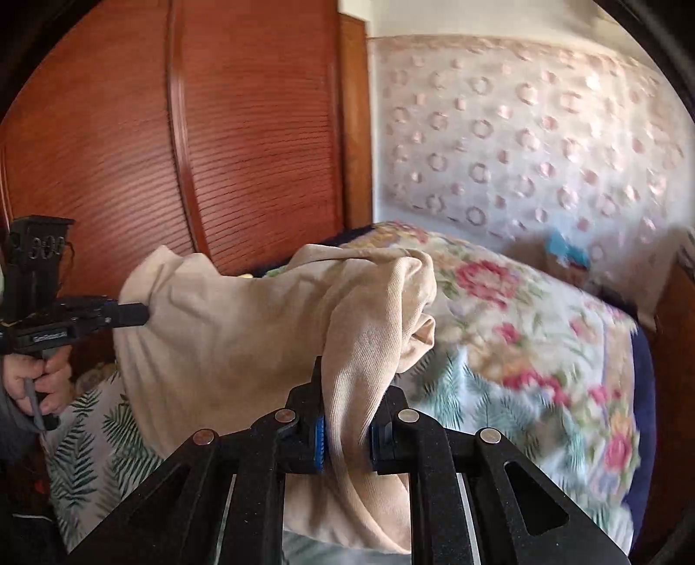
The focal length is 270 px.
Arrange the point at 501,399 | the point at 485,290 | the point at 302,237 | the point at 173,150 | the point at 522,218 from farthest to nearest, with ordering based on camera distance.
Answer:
the point at 522,218
the point at 302,237
the point at 485,290
the point at 173,150
the point at 501,399

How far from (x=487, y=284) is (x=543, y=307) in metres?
0.242

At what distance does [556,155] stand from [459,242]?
0.924 metres

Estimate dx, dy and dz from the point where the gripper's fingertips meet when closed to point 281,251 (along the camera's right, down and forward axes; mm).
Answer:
(-275, -233, 1002)

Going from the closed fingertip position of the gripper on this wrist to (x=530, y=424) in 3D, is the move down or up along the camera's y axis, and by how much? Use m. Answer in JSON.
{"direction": "down", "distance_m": 0.237}

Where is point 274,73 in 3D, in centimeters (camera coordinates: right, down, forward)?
(-26.8, -85.3, 74.2)

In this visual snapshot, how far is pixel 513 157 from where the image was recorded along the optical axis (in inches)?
50.44

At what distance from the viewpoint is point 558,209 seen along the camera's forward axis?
1224 millimetres

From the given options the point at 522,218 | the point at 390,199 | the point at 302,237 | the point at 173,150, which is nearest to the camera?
the point at 173,150

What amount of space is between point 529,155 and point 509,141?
0.486 feet

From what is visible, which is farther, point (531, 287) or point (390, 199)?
point (390, 199)

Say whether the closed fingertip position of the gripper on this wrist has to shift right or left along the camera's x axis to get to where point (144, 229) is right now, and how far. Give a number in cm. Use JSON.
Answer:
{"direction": "left", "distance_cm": 64.6}

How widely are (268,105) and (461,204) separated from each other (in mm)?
1409

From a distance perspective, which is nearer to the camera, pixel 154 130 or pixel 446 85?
pixel 154 130

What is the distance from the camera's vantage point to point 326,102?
0.969 meters

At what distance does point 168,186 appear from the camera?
685 mm

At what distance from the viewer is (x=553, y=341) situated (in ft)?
2.166

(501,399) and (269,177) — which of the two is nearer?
(501,399)

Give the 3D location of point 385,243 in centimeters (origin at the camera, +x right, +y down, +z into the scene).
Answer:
(18.4, -24.6, 119.8)

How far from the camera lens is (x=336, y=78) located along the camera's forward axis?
0.930m

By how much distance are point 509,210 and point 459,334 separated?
1.254 meters

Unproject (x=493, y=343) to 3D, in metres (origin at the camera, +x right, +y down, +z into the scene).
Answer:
(0.420, 0.129, 0.681)

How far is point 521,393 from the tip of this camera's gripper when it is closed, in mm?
600

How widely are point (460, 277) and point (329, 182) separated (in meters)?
0.718

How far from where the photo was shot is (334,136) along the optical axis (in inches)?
42.63

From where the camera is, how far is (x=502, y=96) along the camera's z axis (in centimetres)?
109.7

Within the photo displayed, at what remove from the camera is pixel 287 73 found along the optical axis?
0.776m
